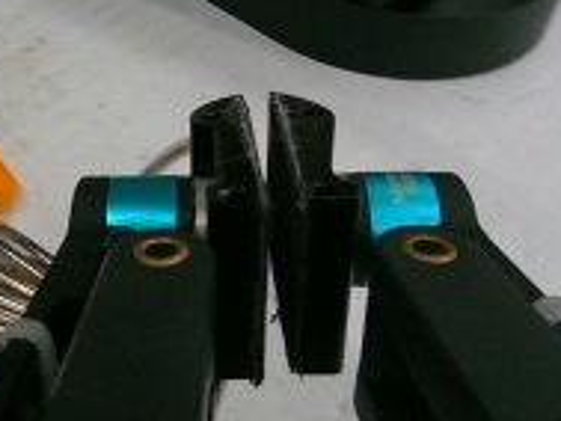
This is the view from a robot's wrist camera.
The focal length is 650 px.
camera to the surface at x=218, y=93 distance pls
[A] 5.5 inches
[B] 9.5 inches
B
Looking at this photo, what's the depth of the surface at x=470, y=333?
[A] 2.6 inches
[B] 10.0 inches
[C] 5.1 inches
[D] 19.6 inches
A
Compare the depth of the surface at x=170, y=4 and the surface at x=452, y=286. Which is farther?
[A] the surface at x=170, y=4
[B] the surface at x=452, y=286
A
Can you tell how far the surface at x=336, y=220 is from the camera?
[A] 1.7 inches
[B] 3.4 inches
[C] 0.4 inches
[D] 0.9 inches
B
